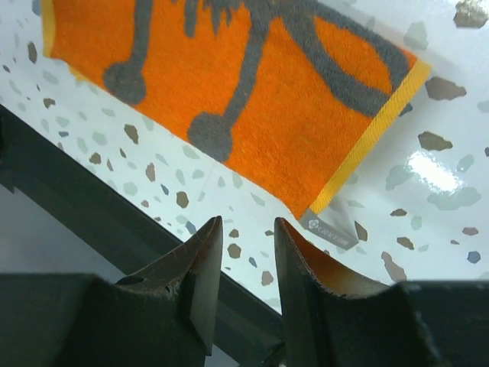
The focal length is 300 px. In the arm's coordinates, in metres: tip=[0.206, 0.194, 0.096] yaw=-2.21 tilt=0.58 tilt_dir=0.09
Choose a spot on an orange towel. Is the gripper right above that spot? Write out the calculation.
Orange towel: pixel (284, 89)
Where the gripper would land: (285, 178)
Error right in the picture ≈ -0.006 m
Error up in the picture ≈ 0.054 m
Picture right, in the arm's axes = (cos(yaw), sin(yaw)) = (cos(-2.21), sin(-2.21)) = (-0.597, -0.803)
Picture up, in the arm's axes = (-sin(yaw), cos(yaw)) = (0.803, -0.597)
Move = error right × picture right + error up × picture up = -0.006 × (-0.597, -0.803) + 0.054 × (0.803, -0.597) = (0.047, -0.027) m
Target = tip + move = (0.206, 0.194) + (0.047, -0.027) = (0.253, 0.167) m
Distance to move = √(0.047² + (-0.027)²) = 0.054 m
Lined up (within 0.02 m)? 0.054 ≥ 0.02, so no
